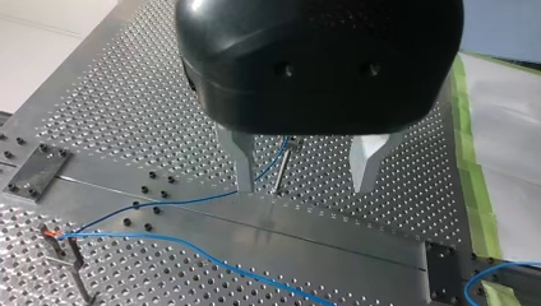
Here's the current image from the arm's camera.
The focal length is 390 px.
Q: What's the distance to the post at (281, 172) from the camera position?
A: 60.1 centimetres
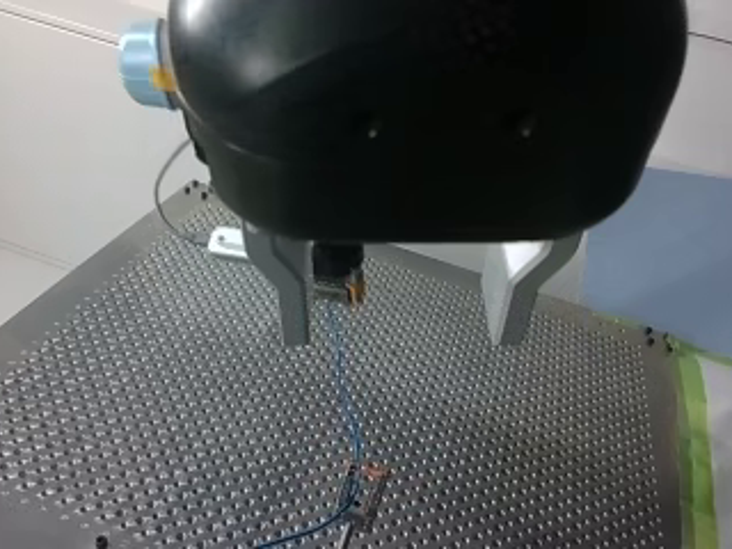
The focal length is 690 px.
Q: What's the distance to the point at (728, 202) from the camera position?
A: 137.1 centimetres
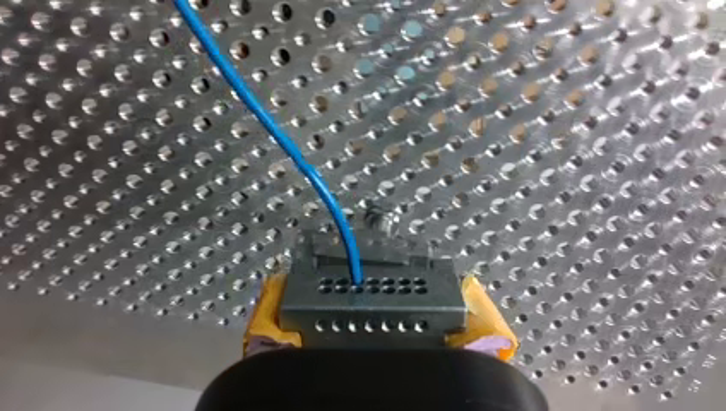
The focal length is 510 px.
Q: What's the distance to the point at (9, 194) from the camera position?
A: 30.5 centimetres
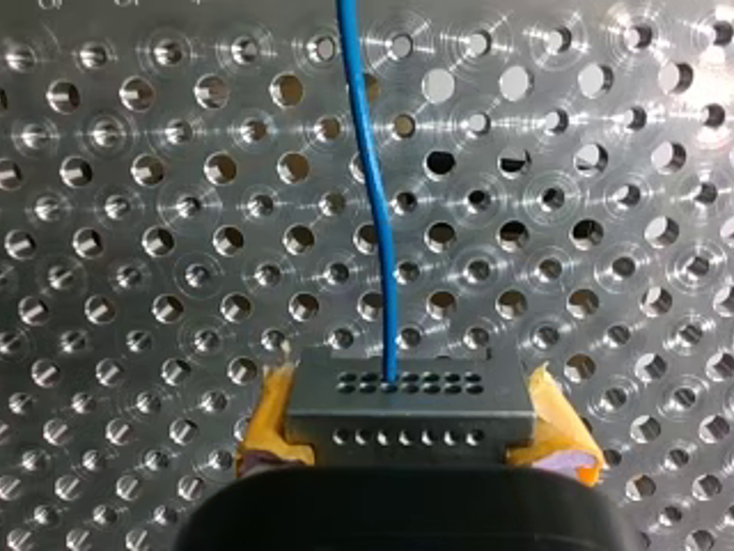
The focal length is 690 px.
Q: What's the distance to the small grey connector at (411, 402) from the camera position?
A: 11.4 centimetres
